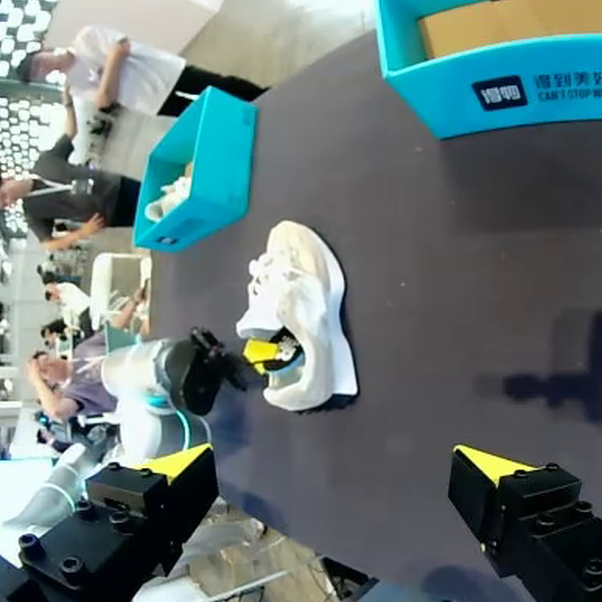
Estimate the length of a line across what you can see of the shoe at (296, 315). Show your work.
Physical size ≈ 13.7 cm
Opposite edges: (239, 323), (339, 310)
Apparent size = √((339 − 239)² + (323 − 310)²) = 101 px
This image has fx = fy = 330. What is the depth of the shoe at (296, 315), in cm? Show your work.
Distance = focal length × physical size ÷ apparent size = 330 × 13.7 ÷ 101 = 44.8 cm
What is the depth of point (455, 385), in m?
0.365
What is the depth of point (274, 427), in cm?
56.3
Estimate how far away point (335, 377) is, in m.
0.445
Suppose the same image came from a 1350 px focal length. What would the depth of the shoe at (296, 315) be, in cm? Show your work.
Distance = focal length × physical size ÷ apparent size = 1350 × 13.7 ÷ 101 = 183.1 cm
